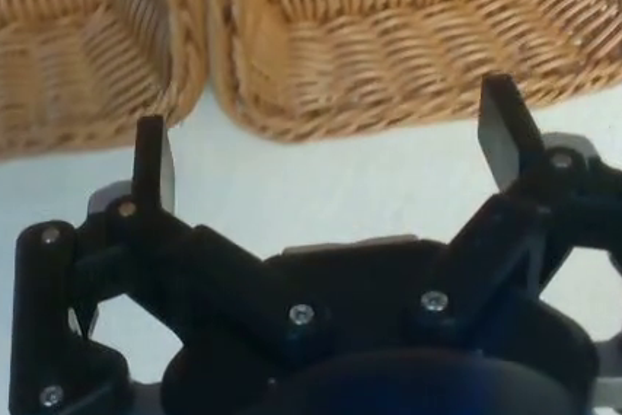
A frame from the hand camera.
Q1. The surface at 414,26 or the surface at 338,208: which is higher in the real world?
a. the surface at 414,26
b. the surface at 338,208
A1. a

